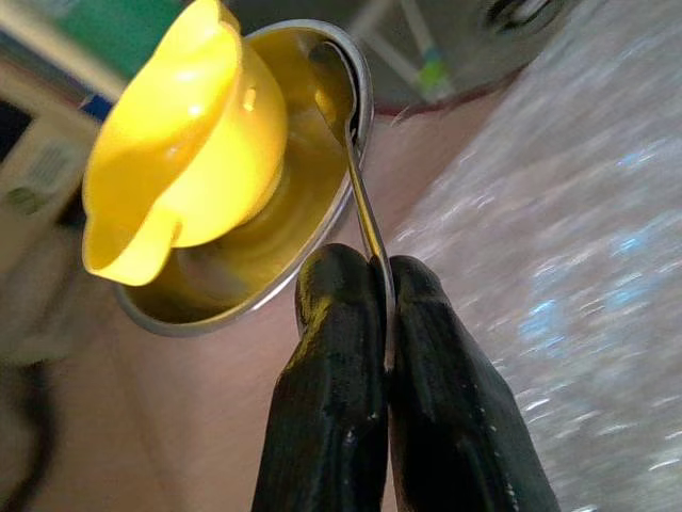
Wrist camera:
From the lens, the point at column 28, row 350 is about 10.1 in away.
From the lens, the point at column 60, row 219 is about 11.8 in away.
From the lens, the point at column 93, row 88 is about 10.6 in away.
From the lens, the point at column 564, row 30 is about 5.7 in away.
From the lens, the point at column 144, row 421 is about 8.4 in away.
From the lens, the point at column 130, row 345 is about 9.5 in away.
